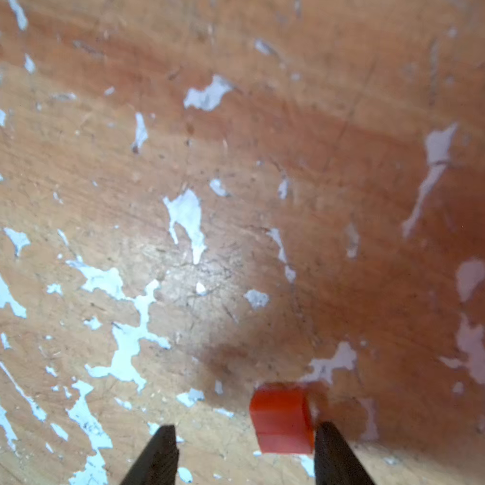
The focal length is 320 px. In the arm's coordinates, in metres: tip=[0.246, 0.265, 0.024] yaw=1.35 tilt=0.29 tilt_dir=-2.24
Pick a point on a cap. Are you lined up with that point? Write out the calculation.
Cap: at (282, 419)
Going straight down, the gripper lands at: (253, 429)
Error right in the image ~ 0.009 m
Error up in the image ~ 0.005 m
Image right, in the arm's axes = (cos(yaw), sin(yaw)) = (cos(1.35), sin(1.35)) = (0.219, 0.976)
Image up, in the arm's axes = (-sin(yaw), cos(yaw)) = (-0.976, 0.219)
Move = error right * image right + error up * image up = 0.009 * (0.219, 0.976) + 0.005 * (-0.976, 0.219) = (-0.003, 0.010) m
Target = tip + move = (0.246, 0.265) + (-0.003, 0.010) = (0.243, 0.275) m
Length of the move = sqrt((-0.003)**2 + 0.010**2) = 0.010 m
Lined up (within 0.02 m)? 0.010 < 0.02, so yes
